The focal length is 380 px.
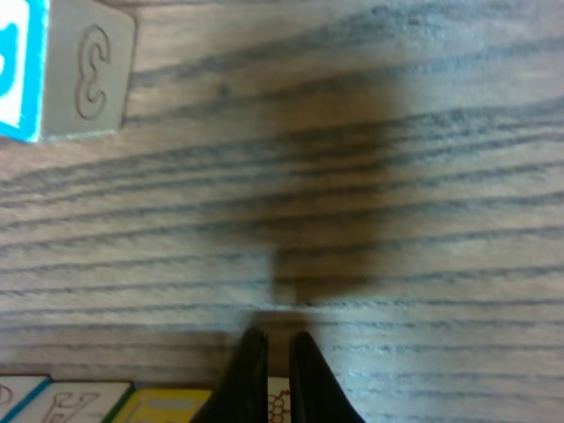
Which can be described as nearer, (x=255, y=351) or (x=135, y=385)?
(x=255, y=351)

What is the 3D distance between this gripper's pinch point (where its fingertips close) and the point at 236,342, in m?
0.026

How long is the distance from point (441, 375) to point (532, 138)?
0.225 feet

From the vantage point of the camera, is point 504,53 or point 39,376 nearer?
point 504,53

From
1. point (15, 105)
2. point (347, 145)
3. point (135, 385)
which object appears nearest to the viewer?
point (15, 105)

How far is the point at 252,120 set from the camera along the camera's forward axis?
0.097m

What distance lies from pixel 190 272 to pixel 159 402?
43 mm

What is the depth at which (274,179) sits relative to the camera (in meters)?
0.100

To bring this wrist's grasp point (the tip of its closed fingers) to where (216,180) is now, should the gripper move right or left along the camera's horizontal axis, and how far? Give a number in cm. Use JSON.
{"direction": "left", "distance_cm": 1.9}

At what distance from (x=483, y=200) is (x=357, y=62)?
0.046 metres

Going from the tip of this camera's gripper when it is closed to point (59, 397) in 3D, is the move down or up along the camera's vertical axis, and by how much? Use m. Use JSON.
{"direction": "down", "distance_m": 0.025}

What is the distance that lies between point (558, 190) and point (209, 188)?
88 millimetres

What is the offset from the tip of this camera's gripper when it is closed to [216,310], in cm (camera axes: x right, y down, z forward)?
(-2.1, -0.5, 1.9)

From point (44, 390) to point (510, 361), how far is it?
0.473 feet

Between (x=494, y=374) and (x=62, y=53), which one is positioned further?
(x=494, y=374)

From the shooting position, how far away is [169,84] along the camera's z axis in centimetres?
9.8

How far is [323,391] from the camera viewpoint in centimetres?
6.5

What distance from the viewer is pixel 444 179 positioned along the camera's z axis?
0.307 feet

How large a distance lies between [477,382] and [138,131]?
11.7 cm

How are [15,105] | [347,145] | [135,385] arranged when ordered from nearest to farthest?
[15,105]
[347,145]
[135,385]

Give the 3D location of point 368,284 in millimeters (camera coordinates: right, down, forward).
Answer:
(24, 20, 104)

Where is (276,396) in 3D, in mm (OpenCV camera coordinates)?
(-1, 31, 64)

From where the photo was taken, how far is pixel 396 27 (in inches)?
3.41

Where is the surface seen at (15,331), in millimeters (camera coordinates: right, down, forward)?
(-89, 40, 128)

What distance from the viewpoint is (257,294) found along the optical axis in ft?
0.360

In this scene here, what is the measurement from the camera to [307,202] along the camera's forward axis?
3.96 inches

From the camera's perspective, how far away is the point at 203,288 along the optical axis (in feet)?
0.368
